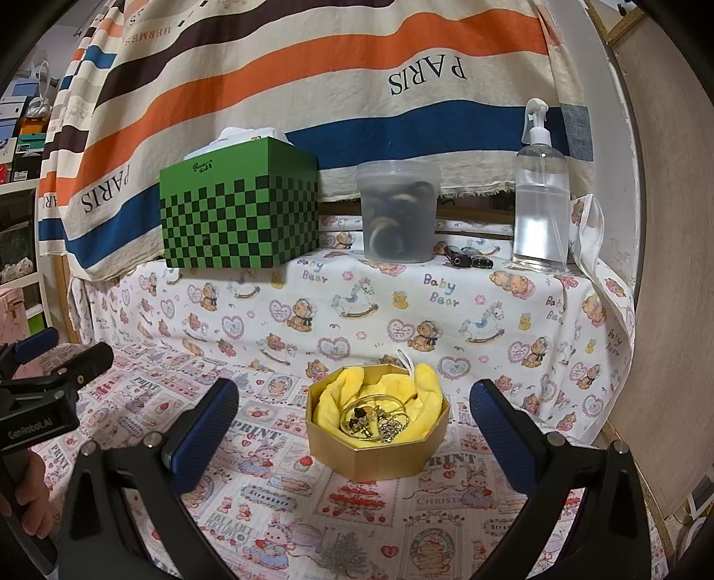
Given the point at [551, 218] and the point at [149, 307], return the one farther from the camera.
The point at [149, 307] is the farther one.
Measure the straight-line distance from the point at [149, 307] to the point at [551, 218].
It comes to 583 mm.
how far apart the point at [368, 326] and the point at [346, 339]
My estimate is 28 mm.
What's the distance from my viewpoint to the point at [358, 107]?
Roughly 293 mm from the viewpoint.
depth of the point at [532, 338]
243 mm or so.
